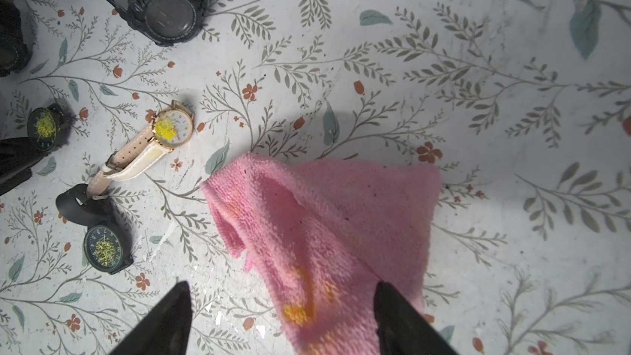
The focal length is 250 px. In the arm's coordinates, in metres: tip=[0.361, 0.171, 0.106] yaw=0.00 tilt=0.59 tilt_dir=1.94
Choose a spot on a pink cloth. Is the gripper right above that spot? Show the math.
Pink cloth: pixel (309, 213)
Spot straight below the gripper: (303, 267)
Offset right in the image ≈ 0.001 m
Offset up in the image ≈ 0.023 m
Image right, in the arm's axes = (cos(yaw), sin(yaw)) = (cos(0.00), sin(0.00)) = (1.000, 0.000)
Image up, in the arm's axes = (-sin(yaw), cos(yaw)) = (0.000, 1.000)
Move = offset right × image right + offset up × image up = 0.001 × (1.000, 0.000) + 0.023 × (0.000, 1.000) = (0.001, 0.023) m
Target = tip + move = (0.361, 0.171) + (0.001, 0.023) = (0.362, 0.194) m
Distance to move = √(0.001² + 0.023²) = 0.023 m
Lined up (within 0.02 m)? 0.023 ≥ 0.02, so no
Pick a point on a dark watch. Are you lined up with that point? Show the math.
Dark watch: pixel (164, 12)
Spot straight below the gripper: (303, 267)
Offset right in the image ≈ -0.111 m
Offset up in the image ≈ 0.156 m
Image right, in the arm's axes = (cos(yaw), sin(yaw)) = (cos(0.00), sin(0.00)) = (1.000, 0.000)
Image up, in the arm's axes = (-sin(yaw), cos(yaw)) = (0.000, 1.000)
Move = offset right × image right + offset up × image up = -0.111 × (1.000, 0.000) + 0.156 × (0.000, 1.000) = (-0.111, 0.156) m
Target = tip + move = (0.361, 0.171) + (-0.111, 0.156) = (0.250, 0.327) m
Distance to move = √((-0.111)² + 0.156²) = 0.191 m
Lined up (within 0.02 m)? 0.191 ≥ 0.02, so no
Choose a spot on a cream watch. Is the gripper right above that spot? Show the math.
Cream watch: pixel (168, 132)
Spot straight below the gripper: (303, 267)
Offset right in the image ≈ -0.116 m
Offset up in the image ≈ 0.074 m
Image right, in the arm's axes = (cos(yaw), sin(yaw)) = (cos(0.00), sin(0.00)) = (1.000, 0.000)
Image up, in the arm's axes = (-sin(yaw), cos(yaw)) = (0.000, 1.000)
Move = offset right × image right + offset up × image up = -0.116 × (1.000, 0.000) + 0.074 × (0.000, 1.000) = (-0.116, 0.074) m
Target = tip + move = (0.361, 0.171) + (-0.116, 0.074) = (0.245, 0.245) m
Distance to move = √((-0.116)² + 0.074²) = 0.138 m
Lined up (within 0.02 m)? 0.138 ≥ 0.02, so no
